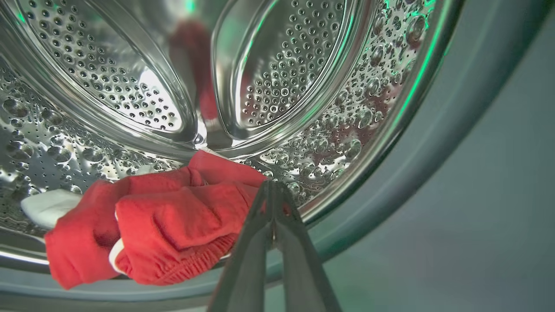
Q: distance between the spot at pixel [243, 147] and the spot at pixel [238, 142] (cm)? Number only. 1.4
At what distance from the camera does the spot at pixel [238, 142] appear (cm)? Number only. 40.2
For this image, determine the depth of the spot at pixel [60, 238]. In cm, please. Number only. 11.0
